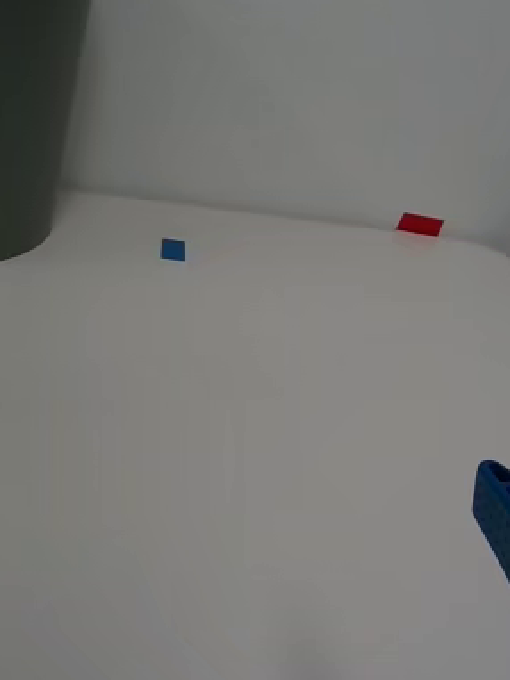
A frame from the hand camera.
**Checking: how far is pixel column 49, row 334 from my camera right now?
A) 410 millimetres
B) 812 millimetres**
A) 410 millimetres

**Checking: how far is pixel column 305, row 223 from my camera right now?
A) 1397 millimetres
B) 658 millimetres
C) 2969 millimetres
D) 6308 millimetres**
B) 658 millimetres

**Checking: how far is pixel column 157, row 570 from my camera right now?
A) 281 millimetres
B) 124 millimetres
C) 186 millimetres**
A) 281 millimetres

